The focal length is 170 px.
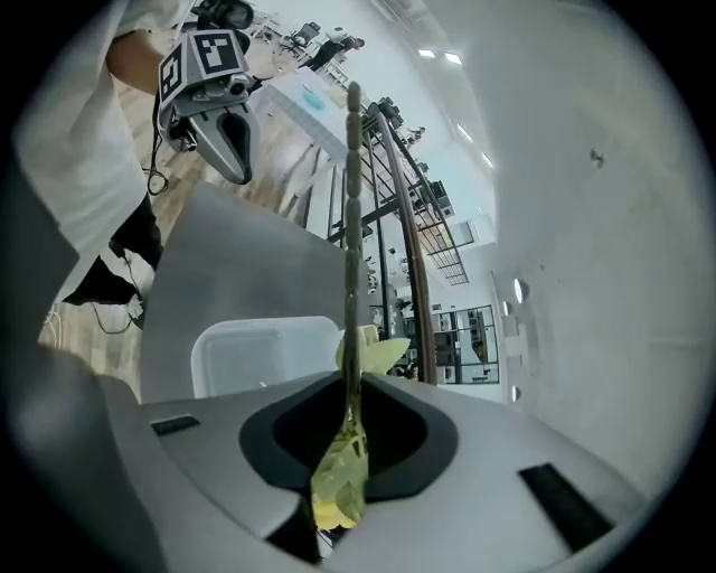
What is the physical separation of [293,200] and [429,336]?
1.72m

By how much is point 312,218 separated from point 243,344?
1529 mm

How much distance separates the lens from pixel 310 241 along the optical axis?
2.071 ft

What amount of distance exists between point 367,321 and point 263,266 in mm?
518

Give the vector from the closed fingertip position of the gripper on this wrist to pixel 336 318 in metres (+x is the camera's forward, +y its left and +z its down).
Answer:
(0.534, 0.073, 0.082)

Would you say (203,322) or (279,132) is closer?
(203,322)

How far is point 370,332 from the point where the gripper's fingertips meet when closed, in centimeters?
51.5

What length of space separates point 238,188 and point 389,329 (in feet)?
5.33

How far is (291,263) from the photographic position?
21.46 inches

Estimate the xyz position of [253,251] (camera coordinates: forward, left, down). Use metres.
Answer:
(0.454, 0.308, -0.095)

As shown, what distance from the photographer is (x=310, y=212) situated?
5.435ft

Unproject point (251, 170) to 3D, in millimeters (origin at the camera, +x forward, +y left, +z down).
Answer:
(162, 127, -136)

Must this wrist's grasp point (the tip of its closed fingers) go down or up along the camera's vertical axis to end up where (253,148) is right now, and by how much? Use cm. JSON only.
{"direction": "up", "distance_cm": 22.4}

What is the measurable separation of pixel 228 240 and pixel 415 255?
795 mm

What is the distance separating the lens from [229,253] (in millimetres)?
398

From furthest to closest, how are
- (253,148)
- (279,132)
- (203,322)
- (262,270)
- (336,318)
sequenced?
1. (279,132)
2. (336,318)
3. (262,270)
4. (203,322)
5. (253,148)

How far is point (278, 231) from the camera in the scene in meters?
0.53

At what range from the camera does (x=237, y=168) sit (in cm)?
14.7

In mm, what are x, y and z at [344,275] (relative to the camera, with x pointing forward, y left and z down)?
(730, 56, -32)

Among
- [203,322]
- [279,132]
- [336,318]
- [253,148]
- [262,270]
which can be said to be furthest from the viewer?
[279,132]

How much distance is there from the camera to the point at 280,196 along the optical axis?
149.2 cm

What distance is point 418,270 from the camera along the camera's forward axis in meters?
0.81

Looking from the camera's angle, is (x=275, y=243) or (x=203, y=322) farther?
(x=275, y=243)

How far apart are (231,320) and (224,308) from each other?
3.5 centimetres

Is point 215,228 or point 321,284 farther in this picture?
point 321,284

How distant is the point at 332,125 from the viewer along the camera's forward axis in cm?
111.1
